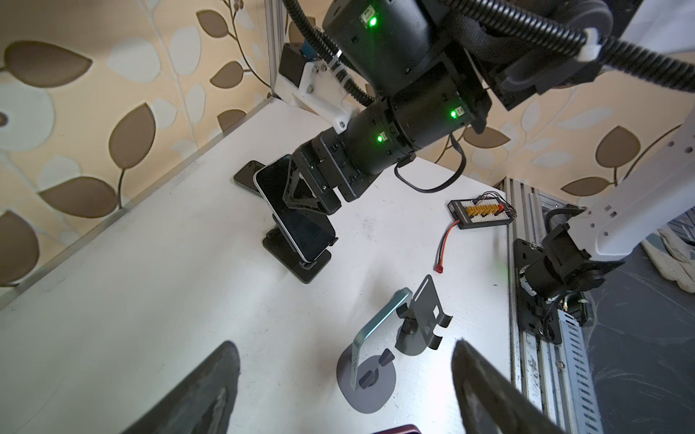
In the pointing direction, the distance still to close between the jaws and the black stand seen at <276, 243> is 30.7 cm.
The approach-axis offset between the TCP and the phone stand seen at <423, 314> is 17.5 cm.
